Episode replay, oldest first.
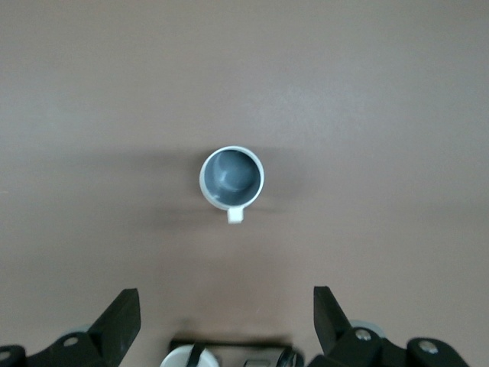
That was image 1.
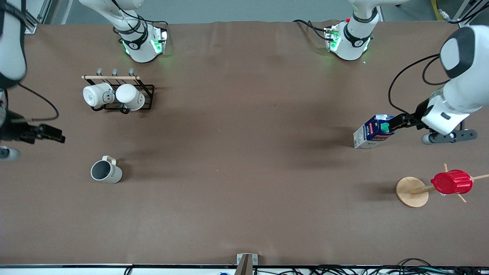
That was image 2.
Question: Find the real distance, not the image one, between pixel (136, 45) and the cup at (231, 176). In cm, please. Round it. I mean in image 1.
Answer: 24 centimeters

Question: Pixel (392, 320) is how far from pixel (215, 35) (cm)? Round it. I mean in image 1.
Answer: 56 centimeters

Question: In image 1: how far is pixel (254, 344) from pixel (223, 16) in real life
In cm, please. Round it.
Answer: 55 centimeters

